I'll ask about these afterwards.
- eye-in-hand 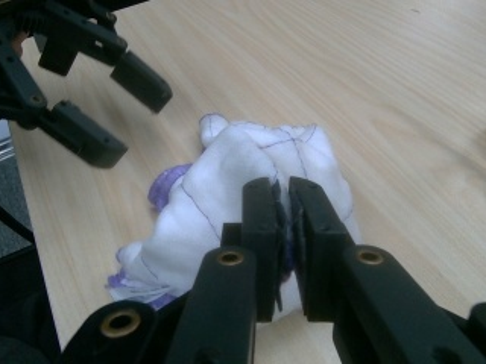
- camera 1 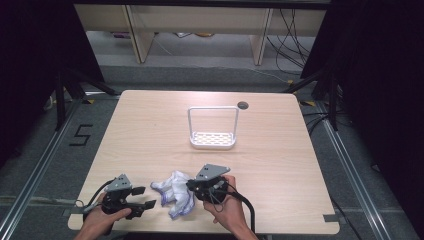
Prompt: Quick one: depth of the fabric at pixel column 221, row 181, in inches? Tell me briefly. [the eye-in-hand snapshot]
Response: The camera is 5.2 inches from the fabric at pixel column 221, row 181.

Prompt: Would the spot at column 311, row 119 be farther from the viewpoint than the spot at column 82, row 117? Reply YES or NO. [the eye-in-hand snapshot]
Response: YES

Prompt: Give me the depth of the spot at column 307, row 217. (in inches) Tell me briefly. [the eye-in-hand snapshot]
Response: It's about 3.3 inches away.

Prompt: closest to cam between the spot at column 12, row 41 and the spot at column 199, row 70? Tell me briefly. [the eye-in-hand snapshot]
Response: I'd say the spot at column 12, row 41.

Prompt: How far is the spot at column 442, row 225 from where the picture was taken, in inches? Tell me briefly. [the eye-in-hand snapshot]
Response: Roughly 7.7 inches from the viewpoint.

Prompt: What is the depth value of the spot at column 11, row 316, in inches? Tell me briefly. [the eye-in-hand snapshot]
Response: I'd say 12.6 inches.

